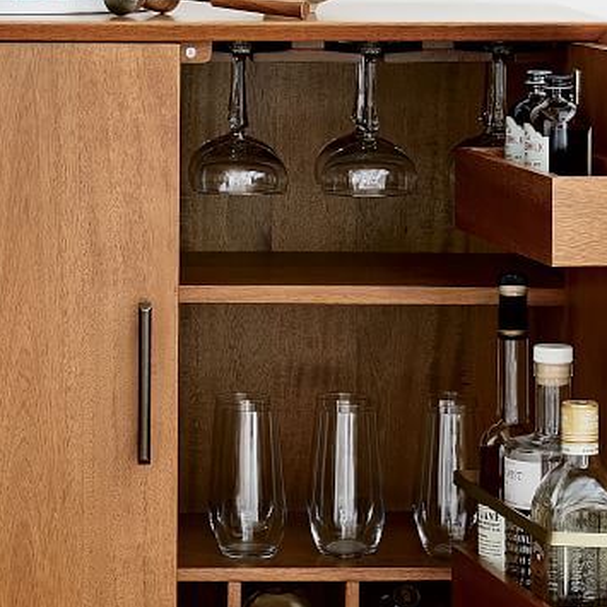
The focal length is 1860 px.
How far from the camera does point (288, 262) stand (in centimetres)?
251

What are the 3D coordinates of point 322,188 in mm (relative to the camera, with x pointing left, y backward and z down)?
(-24, -2447, -150)

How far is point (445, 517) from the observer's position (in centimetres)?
236

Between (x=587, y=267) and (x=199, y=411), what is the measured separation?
2.36 ft

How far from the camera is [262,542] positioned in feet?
7.72

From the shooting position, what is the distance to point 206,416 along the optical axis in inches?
105

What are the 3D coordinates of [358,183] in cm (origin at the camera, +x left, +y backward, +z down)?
(-7, -239, -15)

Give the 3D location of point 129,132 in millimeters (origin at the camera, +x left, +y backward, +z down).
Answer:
(199, -2120, -195)

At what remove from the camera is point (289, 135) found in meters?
2.65

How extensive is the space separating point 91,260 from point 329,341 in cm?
62

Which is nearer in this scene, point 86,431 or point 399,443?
point 86,431

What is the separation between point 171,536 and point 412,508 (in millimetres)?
518

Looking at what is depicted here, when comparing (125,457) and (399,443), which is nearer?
(125,457)

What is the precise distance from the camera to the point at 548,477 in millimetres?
2019

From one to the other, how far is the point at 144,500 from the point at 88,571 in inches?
4.3

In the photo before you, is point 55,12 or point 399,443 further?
point 399,443

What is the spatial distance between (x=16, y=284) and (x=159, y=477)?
282mm

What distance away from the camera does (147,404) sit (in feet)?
7.04

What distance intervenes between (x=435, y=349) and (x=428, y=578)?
0.48 m

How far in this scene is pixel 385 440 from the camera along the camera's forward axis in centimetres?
267

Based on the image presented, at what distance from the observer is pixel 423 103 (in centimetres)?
264
